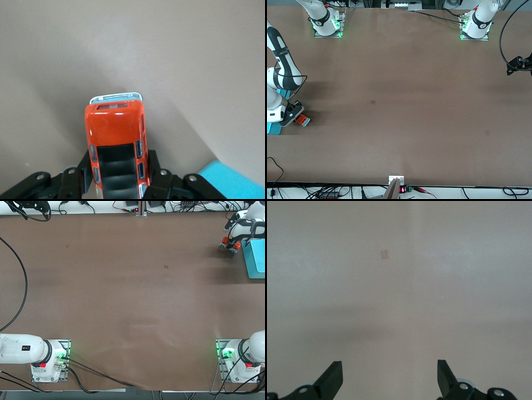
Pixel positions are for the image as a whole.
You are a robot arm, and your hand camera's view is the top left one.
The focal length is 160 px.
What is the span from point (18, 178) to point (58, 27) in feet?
0.661

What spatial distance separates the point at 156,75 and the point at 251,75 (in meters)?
0.138

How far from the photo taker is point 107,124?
0.382 feet

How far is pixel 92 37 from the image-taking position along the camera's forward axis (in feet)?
0.662

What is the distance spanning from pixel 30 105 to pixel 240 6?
12.12 inches

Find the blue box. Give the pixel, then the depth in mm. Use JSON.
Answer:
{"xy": [226, 178], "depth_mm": 195}

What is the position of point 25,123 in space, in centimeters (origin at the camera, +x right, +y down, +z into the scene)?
(-13.8, 2.9, 20.4)

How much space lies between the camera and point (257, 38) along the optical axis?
0.222m

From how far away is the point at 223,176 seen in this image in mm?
200

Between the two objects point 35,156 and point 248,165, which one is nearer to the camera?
point 35,156

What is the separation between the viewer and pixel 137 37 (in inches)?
8.14

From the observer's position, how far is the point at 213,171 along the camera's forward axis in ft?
0.702

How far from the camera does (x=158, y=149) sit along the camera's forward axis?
0.224 meters

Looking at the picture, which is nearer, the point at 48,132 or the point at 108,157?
the point at 108,157

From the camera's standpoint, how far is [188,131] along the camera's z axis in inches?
8.87

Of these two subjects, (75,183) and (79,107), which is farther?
(79,107)

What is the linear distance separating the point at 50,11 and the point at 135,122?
0.179 metres

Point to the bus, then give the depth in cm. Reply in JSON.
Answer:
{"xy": [117, 141], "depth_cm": 11.8}

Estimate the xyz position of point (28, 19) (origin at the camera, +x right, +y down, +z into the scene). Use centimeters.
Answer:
(-12.8, -9.7, 19.3)
